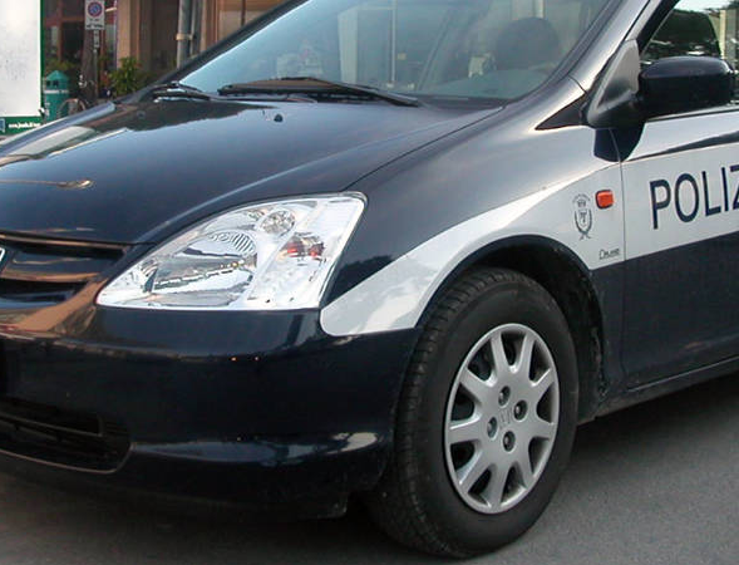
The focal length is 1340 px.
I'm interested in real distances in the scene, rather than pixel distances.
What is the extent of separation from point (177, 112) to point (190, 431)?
133 centimetres

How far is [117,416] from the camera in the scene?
3.16 m

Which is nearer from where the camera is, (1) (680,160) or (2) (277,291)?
(2) (277,291)

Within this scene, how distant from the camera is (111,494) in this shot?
3240 mm

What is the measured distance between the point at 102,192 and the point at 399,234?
778 millimetres

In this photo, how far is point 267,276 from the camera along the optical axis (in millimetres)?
3134

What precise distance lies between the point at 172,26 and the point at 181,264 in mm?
31674

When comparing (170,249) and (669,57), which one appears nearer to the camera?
(170,249)

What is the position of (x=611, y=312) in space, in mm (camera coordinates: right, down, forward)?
(708, 86, 3892)

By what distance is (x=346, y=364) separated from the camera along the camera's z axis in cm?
315

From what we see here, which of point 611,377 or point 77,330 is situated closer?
point 77,330

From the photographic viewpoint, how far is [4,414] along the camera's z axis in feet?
11.1

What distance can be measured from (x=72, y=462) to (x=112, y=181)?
73cm

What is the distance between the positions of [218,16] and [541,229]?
95.1 feet

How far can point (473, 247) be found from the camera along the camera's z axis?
3433 mm

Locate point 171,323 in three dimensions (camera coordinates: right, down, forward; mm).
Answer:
(-457, 94, 3099)

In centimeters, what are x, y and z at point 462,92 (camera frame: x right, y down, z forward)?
(28, -57, 399)

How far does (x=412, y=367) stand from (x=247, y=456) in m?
0.47

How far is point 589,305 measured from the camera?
3.86 m

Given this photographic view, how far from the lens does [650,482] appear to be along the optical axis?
429 cm

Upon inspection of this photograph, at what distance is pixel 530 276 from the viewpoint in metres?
3.78
